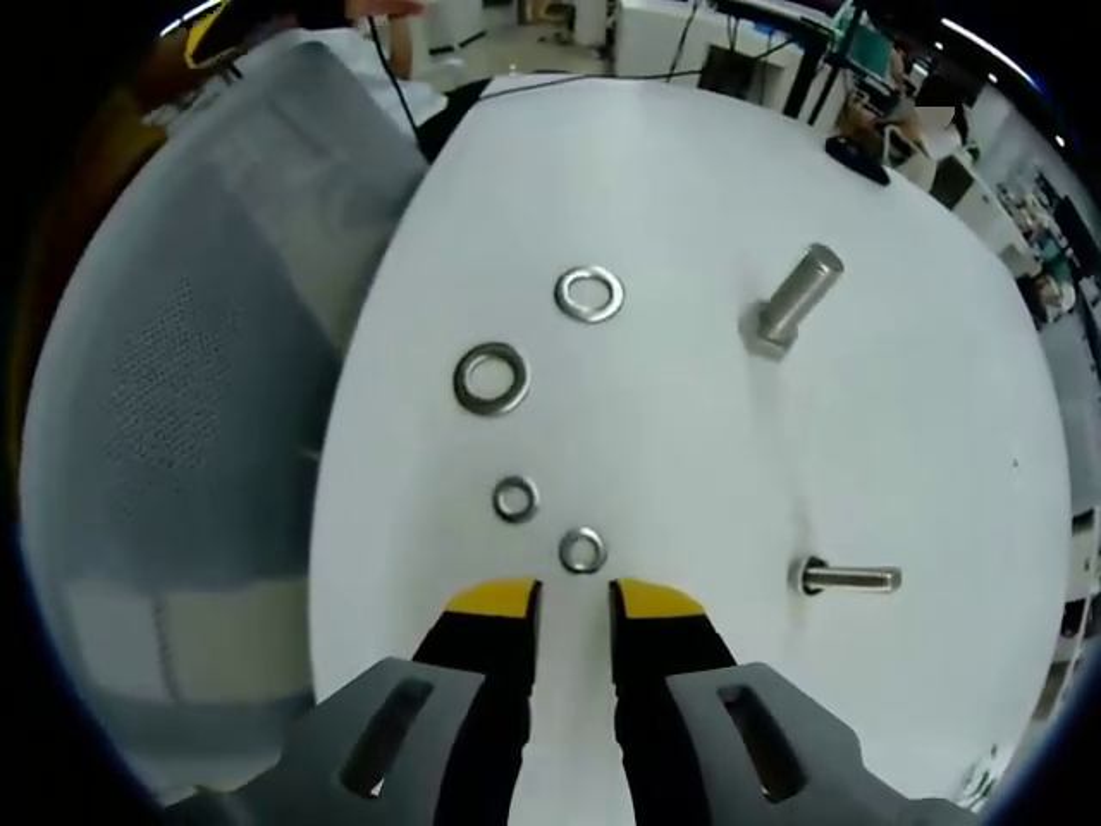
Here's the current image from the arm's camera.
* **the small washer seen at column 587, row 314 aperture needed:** 3.5 centimeters
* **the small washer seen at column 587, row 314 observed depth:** 17.1 centimeters
